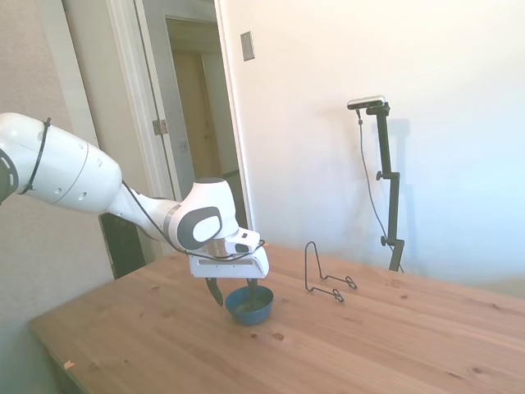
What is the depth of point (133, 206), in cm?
66.3
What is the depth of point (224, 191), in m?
0.706
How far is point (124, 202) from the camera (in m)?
0.642
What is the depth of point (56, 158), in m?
0.439
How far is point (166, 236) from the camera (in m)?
0.662
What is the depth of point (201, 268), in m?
0.802
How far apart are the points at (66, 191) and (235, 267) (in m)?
0.417
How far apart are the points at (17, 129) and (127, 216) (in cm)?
28.0
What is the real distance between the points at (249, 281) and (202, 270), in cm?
12.2
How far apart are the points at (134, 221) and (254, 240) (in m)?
0.265
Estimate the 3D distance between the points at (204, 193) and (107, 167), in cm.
22.2
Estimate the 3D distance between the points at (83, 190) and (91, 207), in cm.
3.7
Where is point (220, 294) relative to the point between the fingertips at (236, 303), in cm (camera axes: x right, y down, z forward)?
-4.3, -2.4, -0.1
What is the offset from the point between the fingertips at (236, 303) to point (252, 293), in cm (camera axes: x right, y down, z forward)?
4.2, -3.7, -3.9
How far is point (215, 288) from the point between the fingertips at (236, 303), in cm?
7.1
